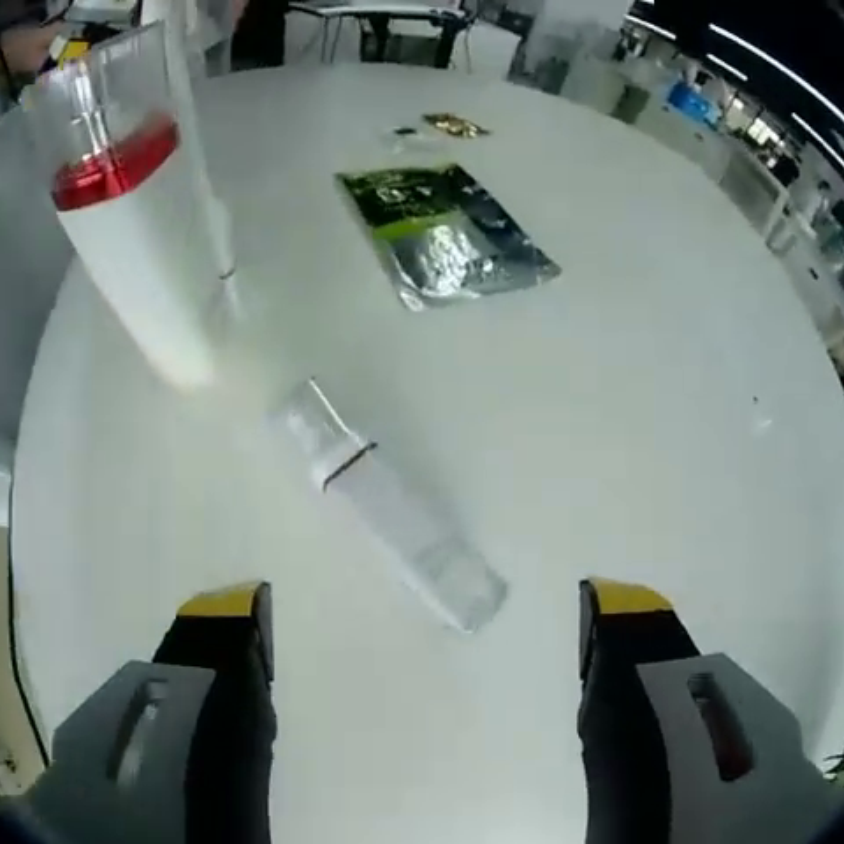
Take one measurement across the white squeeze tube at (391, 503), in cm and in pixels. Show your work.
True span ≈ 2.2 cm
Edge pixels: (367, 527), (409, 487)
Span in the image = √((409 − 367)² + (527 − 487)²) = 58 px
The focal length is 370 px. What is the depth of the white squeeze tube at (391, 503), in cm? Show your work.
Distance = focal length × true span ÷ span in the image = 370 × 2.2 ÷ 58 = 14.0 cm
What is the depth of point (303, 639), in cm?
13.6
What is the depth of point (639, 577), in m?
0.17
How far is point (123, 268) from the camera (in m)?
0.08
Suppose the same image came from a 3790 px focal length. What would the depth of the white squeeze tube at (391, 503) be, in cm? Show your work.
Distance = focal length × true span ÷ span in the image = 3790 × 2.2 ÷ 58 = 143.8 cm
